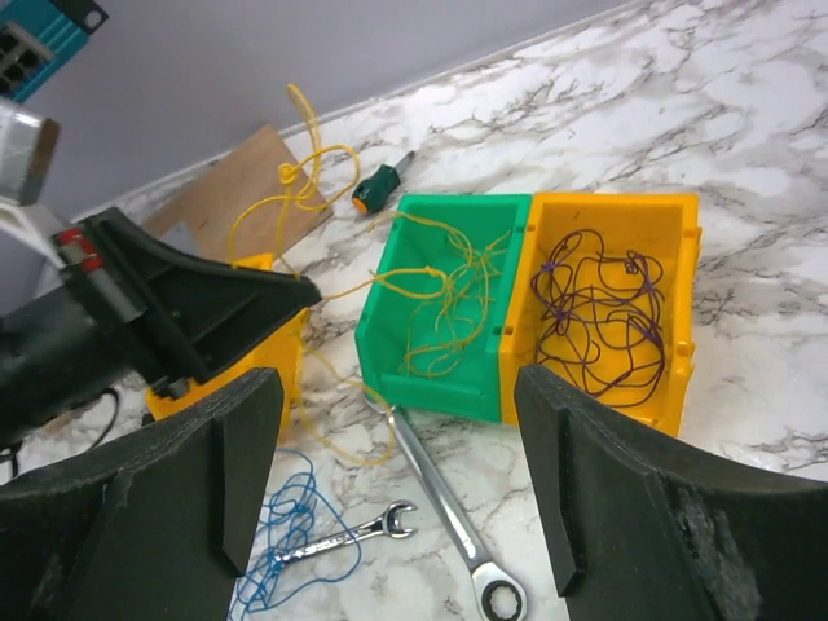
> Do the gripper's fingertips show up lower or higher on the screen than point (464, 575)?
The gripper's fingertips are higher in the photo.
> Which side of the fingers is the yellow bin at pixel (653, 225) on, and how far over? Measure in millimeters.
It's 185mm to the right.
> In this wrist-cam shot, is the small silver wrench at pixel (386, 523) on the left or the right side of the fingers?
For the small silver wrench at pixel (386, 523), it's left.
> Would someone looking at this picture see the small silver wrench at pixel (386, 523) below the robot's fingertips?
Yes.
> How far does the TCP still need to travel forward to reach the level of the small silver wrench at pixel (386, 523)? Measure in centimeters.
Roughly 5.4cm.
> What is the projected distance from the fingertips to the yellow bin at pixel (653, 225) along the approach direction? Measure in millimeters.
The yellow bin at pixel (653, 225) is 212mm ahead.
